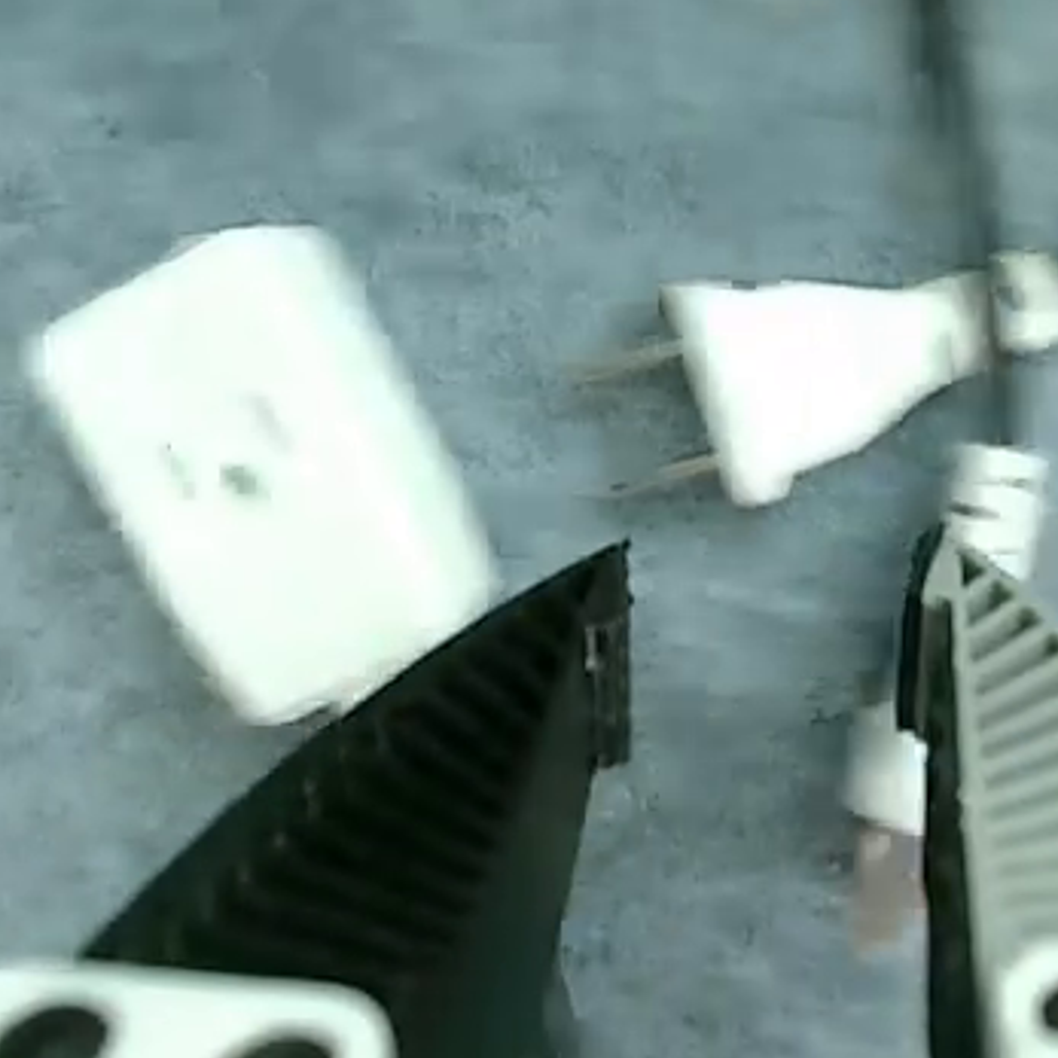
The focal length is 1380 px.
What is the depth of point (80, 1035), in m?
0.074
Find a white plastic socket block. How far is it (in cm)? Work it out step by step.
Position in the image: (260, 471)
Edge pixels: (129, 552), (413, 385)
Apparent span = sqrt((413 - 129)**2 + (552 - 385)**2) = 329 px
True span ~ 3.3 cm
Depth = focal length * true span / apparent span = 1380 * 3.3 / 329 = 13.8 cm
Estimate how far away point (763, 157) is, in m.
0.138
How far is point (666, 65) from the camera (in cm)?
13.7
